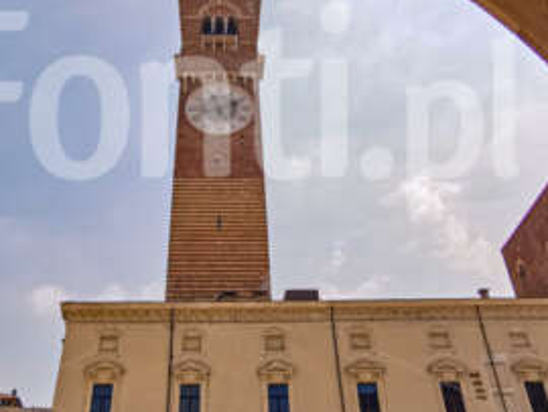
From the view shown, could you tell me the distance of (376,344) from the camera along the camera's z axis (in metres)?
21.3

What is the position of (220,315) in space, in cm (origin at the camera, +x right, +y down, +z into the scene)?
(-196, 366, 2134)

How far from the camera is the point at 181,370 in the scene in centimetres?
2018

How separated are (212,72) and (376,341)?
16.8 m

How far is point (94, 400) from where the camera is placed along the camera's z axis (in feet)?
64.6

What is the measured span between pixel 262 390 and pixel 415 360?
524 cm

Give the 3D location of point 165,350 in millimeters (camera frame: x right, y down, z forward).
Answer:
(-3698, 4633, 20428)

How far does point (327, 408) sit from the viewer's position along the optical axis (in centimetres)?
2030

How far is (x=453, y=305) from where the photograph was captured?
71.7 ft

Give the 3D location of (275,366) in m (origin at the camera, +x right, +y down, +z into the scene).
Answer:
(-0.06, 5.11, 20.60)

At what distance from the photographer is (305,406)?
66.5ft

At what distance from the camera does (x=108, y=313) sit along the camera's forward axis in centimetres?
2070

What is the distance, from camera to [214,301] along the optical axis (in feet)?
70.4

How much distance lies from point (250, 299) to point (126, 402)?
571cm

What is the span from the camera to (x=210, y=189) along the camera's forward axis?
91.7 ft
